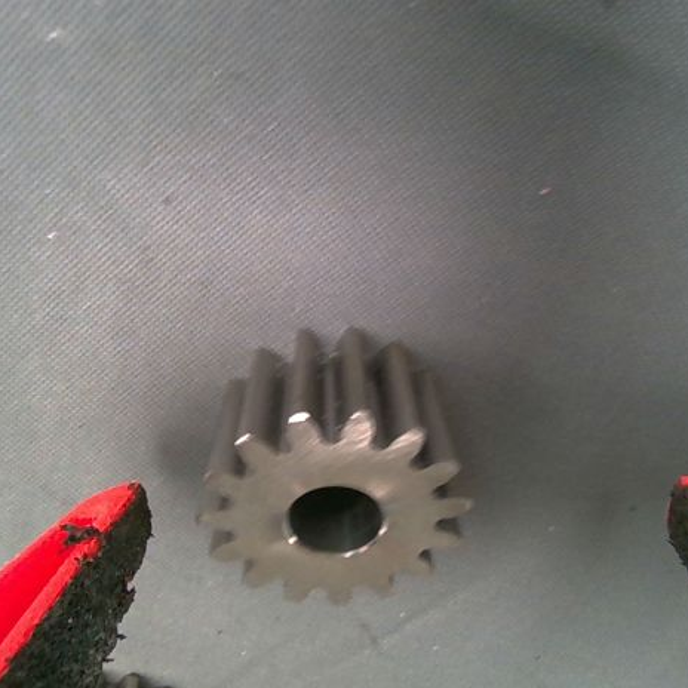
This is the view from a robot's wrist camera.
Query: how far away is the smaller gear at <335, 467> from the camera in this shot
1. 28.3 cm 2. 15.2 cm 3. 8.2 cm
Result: 3.
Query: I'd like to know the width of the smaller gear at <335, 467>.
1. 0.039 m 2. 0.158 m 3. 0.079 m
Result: 1.
